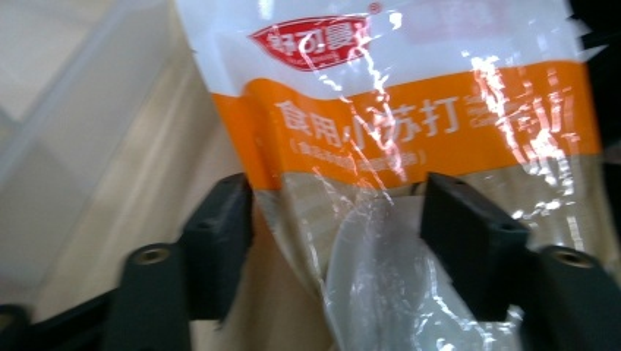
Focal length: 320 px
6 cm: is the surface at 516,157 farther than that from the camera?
yep
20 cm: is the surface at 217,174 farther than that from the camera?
nope
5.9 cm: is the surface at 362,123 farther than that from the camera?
yep
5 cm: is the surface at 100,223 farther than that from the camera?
yep
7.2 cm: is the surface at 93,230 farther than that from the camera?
yep
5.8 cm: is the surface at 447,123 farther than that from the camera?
yep
